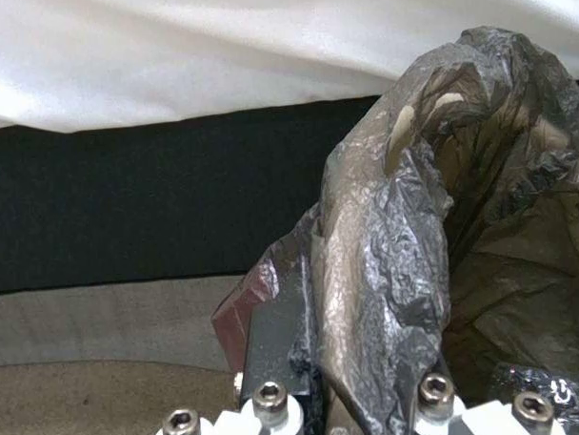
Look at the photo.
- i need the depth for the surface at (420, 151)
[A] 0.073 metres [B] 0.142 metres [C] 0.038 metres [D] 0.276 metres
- [B] 0.142 metres
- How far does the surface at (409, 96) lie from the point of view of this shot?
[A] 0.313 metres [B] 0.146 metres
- [B] 0.146 metres
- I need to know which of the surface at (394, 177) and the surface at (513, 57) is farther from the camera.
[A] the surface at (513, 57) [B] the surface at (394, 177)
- [A] the surface at (513, 57)
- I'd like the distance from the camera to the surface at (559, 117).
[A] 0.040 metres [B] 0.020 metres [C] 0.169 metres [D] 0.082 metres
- [C] 0.169 metres
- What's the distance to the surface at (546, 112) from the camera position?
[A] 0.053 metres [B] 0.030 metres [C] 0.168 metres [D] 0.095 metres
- [C] 0.168 metres
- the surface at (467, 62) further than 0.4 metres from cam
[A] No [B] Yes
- [A] No
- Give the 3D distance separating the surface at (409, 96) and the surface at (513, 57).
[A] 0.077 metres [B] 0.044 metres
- [B] 0.044 metres
